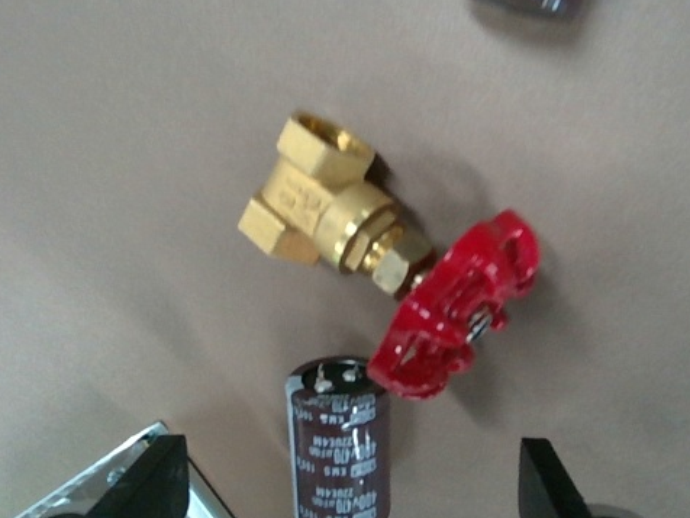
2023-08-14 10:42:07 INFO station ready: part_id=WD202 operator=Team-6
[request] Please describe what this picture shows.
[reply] A gold-coloured valve with a red handwheel lies on a plain greyish surface next to a dark capacitor, with black gripper fingers at the bottom edge.
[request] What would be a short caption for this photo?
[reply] Brass valve beside a capacitor
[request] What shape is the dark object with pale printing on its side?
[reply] It is a cylinder.
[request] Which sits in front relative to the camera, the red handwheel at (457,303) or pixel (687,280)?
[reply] red handwheel at (457,303)
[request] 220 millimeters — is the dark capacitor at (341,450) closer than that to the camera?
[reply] Yes.
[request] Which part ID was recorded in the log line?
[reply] The recorded part ID is WD202.
